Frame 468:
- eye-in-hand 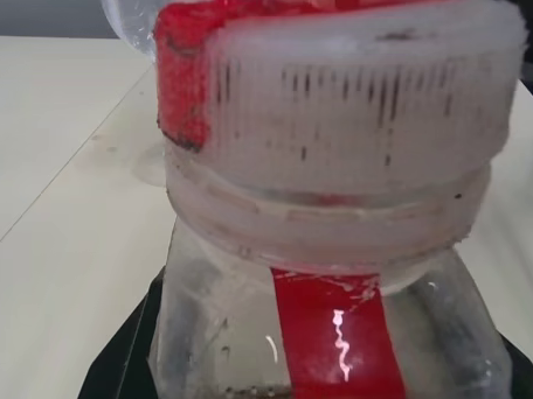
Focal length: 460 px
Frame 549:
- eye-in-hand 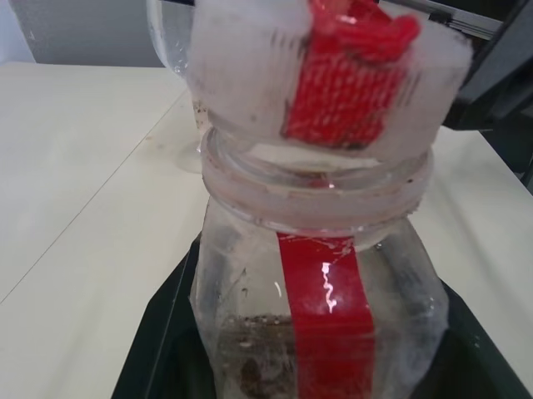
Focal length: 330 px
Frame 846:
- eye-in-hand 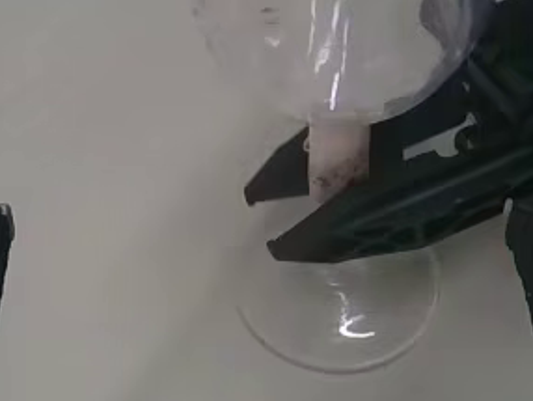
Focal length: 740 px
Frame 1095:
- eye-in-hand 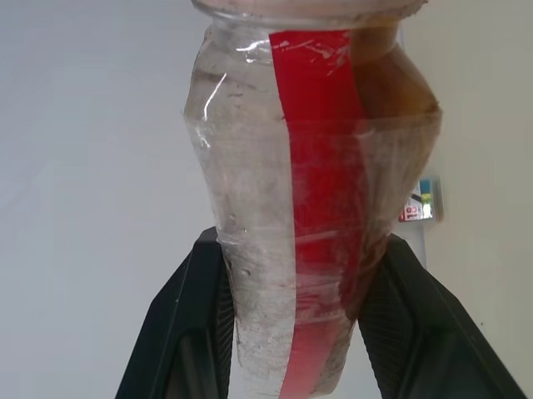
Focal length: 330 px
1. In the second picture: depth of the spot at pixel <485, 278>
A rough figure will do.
228 mm
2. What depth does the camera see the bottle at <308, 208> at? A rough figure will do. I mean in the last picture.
60 mm
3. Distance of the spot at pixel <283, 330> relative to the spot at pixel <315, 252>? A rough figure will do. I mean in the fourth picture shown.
27 mm
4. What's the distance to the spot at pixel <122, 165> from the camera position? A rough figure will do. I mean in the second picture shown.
345 mm
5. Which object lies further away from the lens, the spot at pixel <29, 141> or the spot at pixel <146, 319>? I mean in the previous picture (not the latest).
the spot at pixel <29, 141>
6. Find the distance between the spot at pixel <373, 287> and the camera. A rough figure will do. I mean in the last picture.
75 mm
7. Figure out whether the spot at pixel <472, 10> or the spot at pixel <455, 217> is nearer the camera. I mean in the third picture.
the spot at pixel <472, 10>
